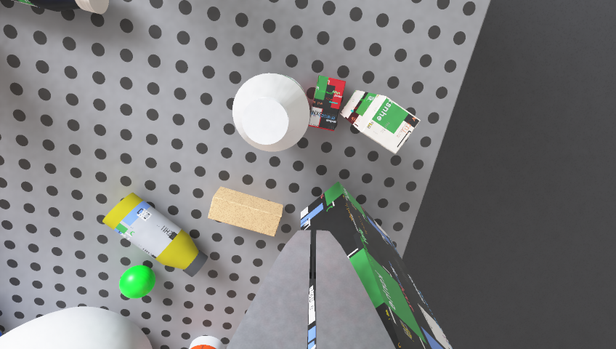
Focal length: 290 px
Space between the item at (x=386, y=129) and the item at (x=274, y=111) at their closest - 3.8 cm
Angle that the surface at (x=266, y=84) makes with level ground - 58°
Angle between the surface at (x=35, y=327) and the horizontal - 79°
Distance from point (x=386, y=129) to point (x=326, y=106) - 10.9 cm
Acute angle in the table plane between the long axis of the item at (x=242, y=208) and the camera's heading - 66°
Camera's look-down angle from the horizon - 72°
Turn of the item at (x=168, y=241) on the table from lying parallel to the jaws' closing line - 44°
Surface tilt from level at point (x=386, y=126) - 0°
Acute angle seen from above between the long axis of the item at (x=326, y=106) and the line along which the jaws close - 78°
